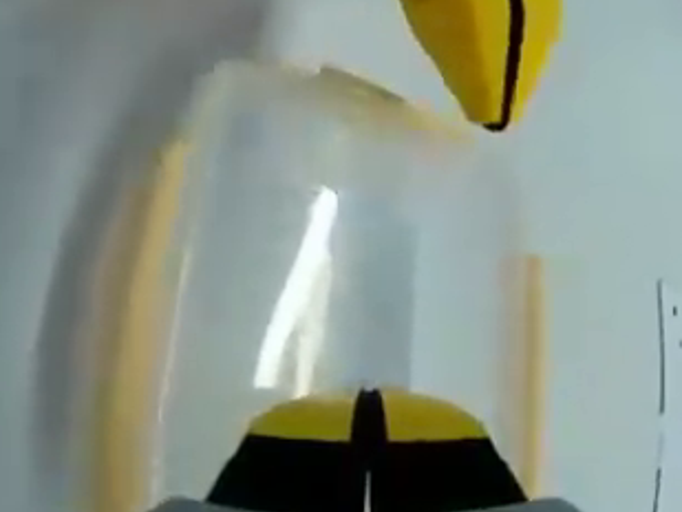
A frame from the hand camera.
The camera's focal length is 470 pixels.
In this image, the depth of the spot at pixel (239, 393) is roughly 19.1 cm.
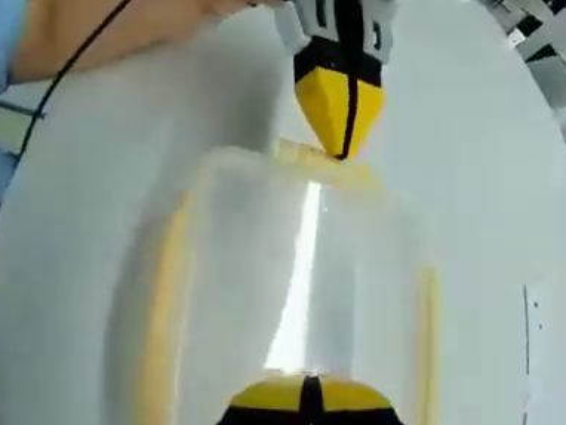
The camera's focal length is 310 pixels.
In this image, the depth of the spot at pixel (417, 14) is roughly 54.4 cm.
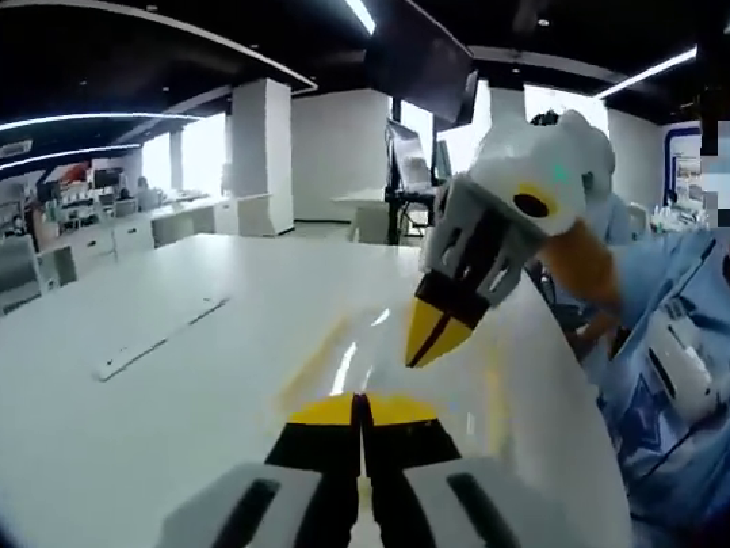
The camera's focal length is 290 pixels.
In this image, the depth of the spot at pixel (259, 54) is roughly 264.1 cm.
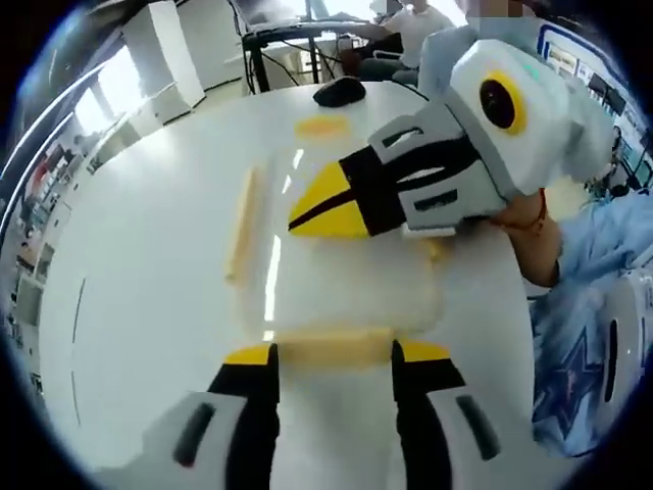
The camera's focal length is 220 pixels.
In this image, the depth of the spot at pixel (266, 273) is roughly 15.1 cm.
